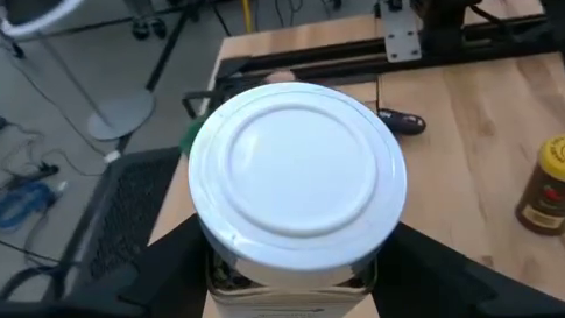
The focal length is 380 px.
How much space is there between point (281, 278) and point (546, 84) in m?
0.612

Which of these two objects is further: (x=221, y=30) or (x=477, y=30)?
(x=221, y=30)

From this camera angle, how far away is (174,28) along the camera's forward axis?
2584 millimetres

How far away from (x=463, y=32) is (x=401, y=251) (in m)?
0.634

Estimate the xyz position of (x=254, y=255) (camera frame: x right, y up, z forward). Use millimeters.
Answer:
(-5, -18, 71)

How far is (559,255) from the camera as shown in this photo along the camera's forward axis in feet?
1.301

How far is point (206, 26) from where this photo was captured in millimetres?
2520

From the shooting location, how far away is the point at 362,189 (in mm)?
76

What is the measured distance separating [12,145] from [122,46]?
97.9 centimetres

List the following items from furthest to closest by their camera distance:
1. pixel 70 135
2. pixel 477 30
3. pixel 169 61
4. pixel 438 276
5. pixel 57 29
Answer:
1. pixel 57 29
2. pixel 169 61
3. pixel 70 135
4. pixel 477 30
5. pixel 438 276

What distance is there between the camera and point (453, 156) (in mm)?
503

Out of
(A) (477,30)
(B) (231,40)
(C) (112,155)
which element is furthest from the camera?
(C) (112,155)

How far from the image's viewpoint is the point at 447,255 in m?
0.077

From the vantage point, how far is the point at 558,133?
0.492 meters

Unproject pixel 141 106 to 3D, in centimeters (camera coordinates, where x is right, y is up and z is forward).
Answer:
(-78.5, 29.1, 204.6)

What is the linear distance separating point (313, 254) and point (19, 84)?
126.07 inches

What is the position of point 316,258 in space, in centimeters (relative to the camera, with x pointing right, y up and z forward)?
(0.6, -1.9, 7.1)

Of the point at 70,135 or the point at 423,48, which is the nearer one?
the point at 423,48

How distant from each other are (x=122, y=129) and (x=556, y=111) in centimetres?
186.4

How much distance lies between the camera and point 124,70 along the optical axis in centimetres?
236.1

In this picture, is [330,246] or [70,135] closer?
[330,246]

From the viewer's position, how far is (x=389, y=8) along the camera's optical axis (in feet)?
2.301

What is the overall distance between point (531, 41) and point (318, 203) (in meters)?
0.645
